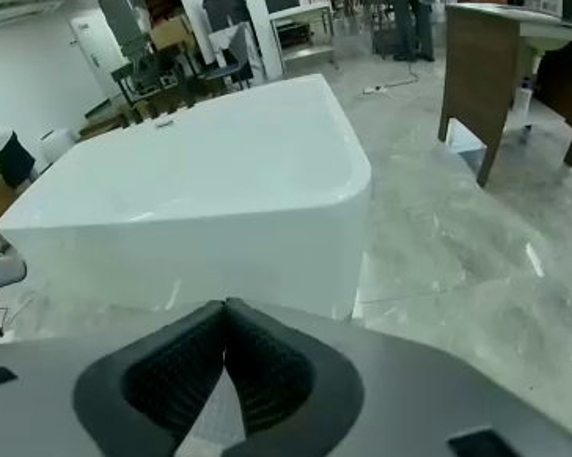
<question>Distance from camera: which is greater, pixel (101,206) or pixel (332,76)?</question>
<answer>I'd go with pixel (332,76).</answer>
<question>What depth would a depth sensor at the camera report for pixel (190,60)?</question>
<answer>That's 97.1 inches.</answer>
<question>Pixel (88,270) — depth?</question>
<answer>Maybe 27.2 inches.</answer>
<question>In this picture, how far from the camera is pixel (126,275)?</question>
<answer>26.4 inches.</answer>
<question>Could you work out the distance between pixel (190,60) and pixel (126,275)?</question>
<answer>~121.4 inches</answer>
